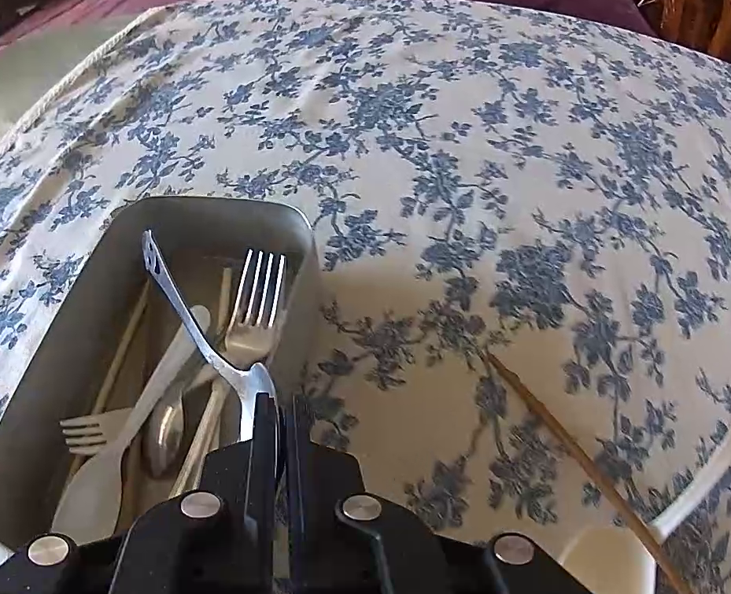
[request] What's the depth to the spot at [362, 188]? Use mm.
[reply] 331
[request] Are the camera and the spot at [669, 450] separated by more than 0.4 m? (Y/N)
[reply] N
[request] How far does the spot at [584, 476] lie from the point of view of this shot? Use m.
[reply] 0.211
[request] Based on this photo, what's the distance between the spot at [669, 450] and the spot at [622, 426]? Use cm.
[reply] 3.3
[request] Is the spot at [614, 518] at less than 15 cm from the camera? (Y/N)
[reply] N
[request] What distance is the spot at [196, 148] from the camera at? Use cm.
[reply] 37.3
